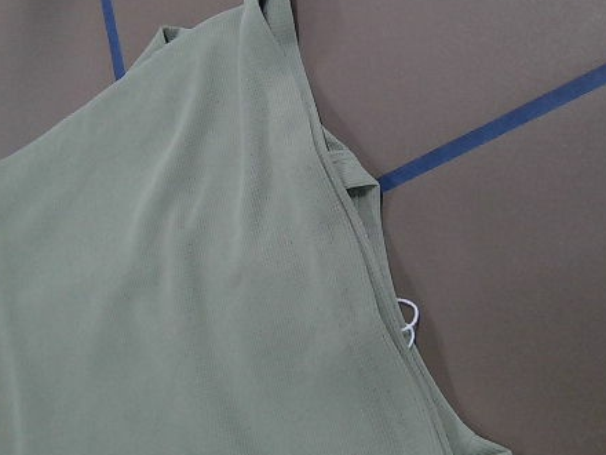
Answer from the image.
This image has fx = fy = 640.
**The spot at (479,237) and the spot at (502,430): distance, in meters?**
0.097 m.

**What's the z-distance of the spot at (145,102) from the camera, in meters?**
0.480 m.

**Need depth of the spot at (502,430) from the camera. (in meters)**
0.300 m.

